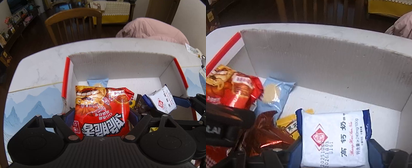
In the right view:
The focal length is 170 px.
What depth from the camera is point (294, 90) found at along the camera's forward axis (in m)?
0.31

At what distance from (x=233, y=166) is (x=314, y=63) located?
0.20m

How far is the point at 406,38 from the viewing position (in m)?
0.38

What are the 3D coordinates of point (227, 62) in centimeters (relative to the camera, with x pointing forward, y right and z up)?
(25.0, -12.7, 3.5)

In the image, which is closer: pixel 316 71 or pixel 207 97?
pixel 207 97

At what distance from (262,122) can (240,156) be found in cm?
14.6

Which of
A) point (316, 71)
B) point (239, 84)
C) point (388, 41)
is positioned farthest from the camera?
point (388, 41)

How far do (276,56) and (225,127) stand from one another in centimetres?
17.7

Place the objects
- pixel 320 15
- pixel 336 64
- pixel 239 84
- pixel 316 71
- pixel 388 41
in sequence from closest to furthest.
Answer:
1. pixel 239 84
2. pixel 336 64
3. pixel 316 71
4. pixel 388 41
5. pixel 320 15

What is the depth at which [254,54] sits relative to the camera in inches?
11.50

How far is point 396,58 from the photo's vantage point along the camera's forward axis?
190mm

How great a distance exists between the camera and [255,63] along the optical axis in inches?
12.23

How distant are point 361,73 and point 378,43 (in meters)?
0.18

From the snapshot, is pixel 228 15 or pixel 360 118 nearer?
pixel 360 118

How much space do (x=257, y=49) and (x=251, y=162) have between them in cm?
22.7

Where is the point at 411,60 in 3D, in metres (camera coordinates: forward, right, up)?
(0.180, 0.120, 0.031)

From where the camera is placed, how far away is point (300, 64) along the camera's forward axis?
0.27 m

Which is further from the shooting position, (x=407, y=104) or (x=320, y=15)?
(x=320, y=15)

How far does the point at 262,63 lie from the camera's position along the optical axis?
0.30m

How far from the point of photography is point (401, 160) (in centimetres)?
7.3

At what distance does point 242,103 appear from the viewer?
15.9cm

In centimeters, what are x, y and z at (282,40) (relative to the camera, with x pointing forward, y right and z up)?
(24.8, -3.9, 6.3)

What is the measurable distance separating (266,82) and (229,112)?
0.19m
